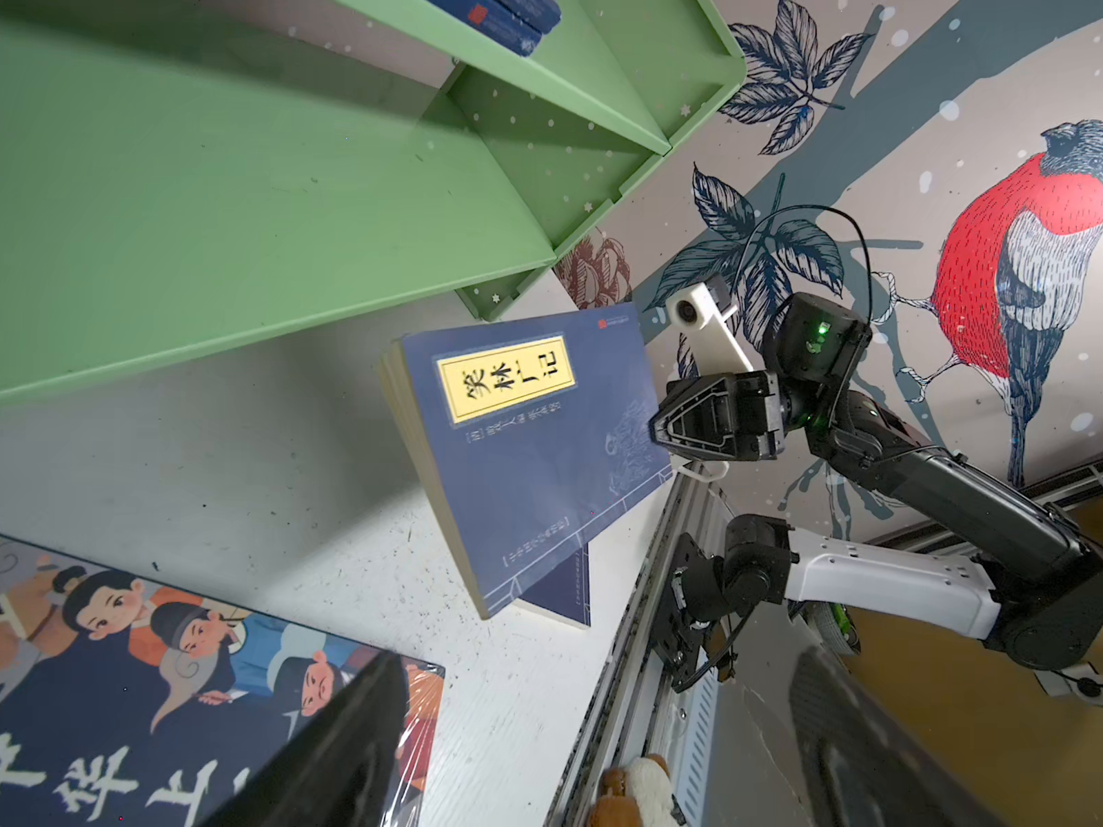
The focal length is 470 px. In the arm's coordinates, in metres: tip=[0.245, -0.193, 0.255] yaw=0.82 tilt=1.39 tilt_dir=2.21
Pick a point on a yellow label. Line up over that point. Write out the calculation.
Yellow label: at (500, 377)
Where the gripper would land: (321, 789)
Offset right in the picture ≈ 0.009 m
Offset up in the picture ≈ 0.171 m
Picture right, in the arm's axes = (cos(yaw), sin(yaw)) = (cos(0.82), sin(0.82)) = (0.682, 0.731)
Picture up, in the arm's axes = (-sin(yaw), cos(yaw)) = (-0.731, 0.682)
Move = offset right × picture right + offset up × picture up = 0.009 × (0.682, 0.731) + 0.171 × (-0.731, 0.682) = (-0.119, 0.123) m
New position = tip + move = (0.245, -0.193) + (-0.119, 0.123) = (0.126, -0.070) m
Distance to move = √((-0.119)² + 0.123²) = 0.171 m
Lined up before the move (within 0.02 m)? 0.171 ≥ 0.02, so no
